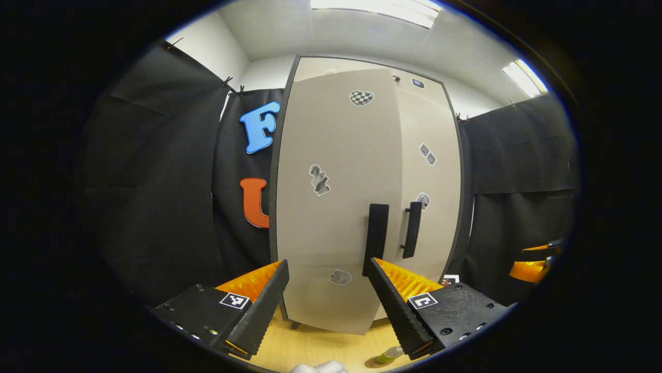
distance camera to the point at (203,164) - 673 millimetres
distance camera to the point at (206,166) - 696 millimetres
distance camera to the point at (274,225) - 329 millimetres
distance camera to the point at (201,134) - 626 millimetres
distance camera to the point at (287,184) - 319 millimetres
